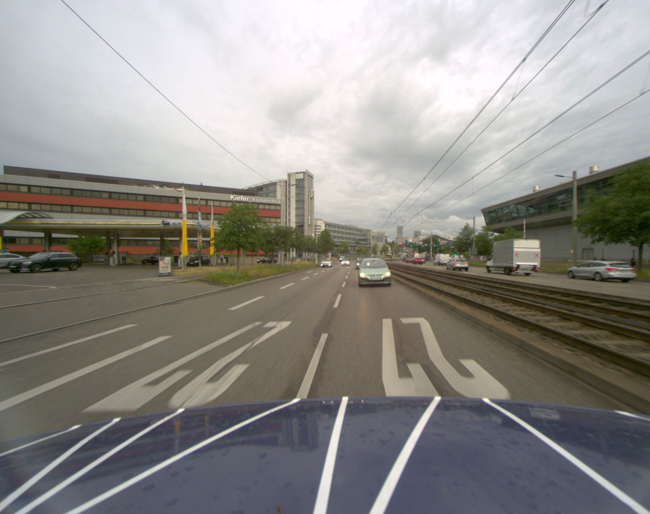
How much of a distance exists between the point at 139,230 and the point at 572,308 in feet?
150

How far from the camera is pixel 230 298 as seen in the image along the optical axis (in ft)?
41.8

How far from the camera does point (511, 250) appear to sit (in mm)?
23184

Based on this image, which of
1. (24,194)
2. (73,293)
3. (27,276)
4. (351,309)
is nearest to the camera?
(351,309)

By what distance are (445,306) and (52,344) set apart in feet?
31.4

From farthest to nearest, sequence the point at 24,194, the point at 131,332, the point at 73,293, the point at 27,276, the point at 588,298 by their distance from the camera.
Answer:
the point at 24,194 → the point at 27,276 → the point at 73,293 → the point at 588,298 → the point at 131,332

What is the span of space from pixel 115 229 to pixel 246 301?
118ft

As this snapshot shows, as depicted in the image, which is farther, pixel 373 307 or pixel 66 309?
pixel 66 309

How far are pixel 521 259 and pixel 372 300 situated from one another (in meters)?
18.7

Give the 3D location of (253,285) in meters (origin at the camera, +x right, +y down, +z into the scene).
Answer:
(-4.50, 1.88, 18.16)

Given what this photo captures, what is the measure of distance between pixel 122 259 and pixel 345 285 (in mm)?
38095

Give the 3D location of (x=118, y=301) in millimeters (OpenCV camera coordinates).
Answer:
(-8012, 1770, 11402)

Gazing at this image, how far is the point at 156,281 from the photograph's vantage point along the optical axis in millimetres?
18456

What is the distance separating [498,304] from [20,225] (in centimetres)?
4959

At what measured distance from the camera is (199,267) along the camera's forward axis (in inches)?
1344

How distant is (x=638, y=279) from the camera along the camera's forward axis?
15.4m

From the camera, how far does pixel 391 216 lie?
32.4 meters

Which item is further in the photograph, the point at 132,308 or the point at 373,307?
the point at 132,308

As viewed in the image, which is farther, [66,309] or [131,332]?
[66,309]

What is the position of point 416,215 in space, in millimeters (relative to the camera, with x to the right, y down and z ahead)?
(11504, -5163, 33220)

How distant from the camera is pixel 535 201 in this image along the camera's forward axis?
57499 mm

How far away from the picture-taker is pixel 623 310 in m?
7.50

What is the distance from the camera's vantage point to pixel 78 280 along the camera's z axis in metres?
19.1
